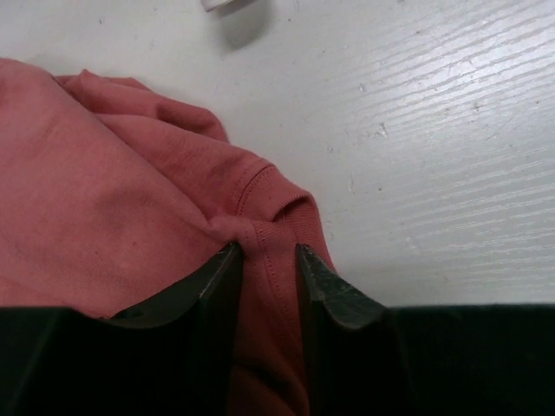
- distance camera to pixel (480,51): 4.9 in.
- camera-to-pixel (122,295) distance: 6.0 in.
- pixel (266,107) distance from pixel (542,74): 4.2 in.
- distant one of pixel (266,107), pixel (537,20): Pixel (266,107).
